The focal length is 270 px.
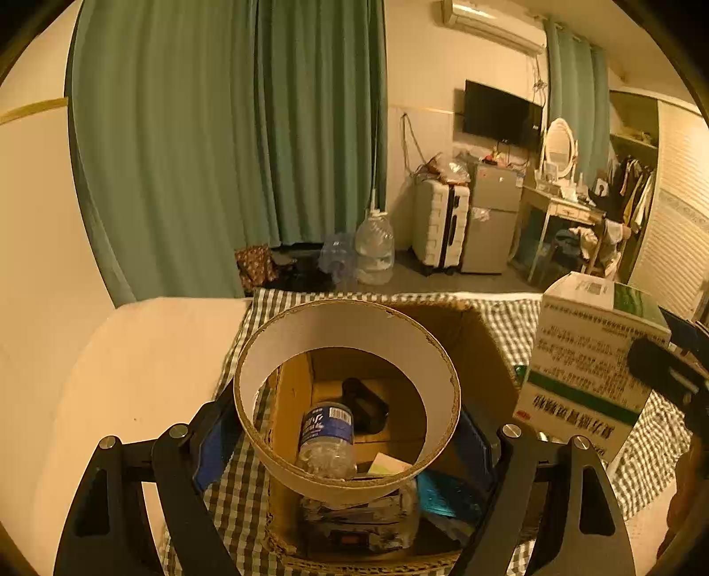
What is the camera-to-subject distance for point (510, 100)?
1.306m

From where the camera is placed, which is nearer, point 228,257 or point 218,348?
point 218,348

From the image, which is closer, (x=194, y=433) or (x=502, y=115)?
(x=194, y=433)

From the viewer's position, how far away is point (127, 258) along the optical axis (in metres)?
0.610

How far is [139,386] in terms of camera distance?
0.361 meters

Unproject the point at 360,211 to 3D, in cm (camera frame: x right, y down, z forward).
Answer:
(13.1, -70.9, 200.8)

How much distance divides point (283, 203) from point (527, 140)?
2001mm

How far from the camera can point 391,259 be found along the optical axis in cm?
166.8

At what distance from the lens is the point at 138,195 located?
62.0 cm

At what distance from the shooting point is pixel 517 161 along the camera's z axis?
162.2 centimetres

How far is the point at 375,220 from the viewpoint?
4.980 feet

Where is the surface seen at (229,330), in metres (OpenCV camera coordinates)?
(-0.212, 0.050, 0.474)

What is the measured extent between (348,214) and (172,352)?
1.788 meters

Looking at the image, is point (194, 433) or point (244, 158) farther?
point (244, 158)

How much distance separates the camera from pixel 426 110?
4.941ft

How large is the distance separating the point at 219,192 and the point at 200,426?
1327 mm

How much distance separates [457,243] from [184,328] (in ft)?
5.471

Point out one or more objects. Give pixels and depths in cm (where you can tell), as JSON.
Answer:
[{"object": "plastic water bottle", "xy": [327, 436]}, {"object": "tape roll", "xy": [347, 398], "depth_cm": 33.0}, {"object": "open cardboard box", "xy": [479, 355], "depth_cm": 28.7}]
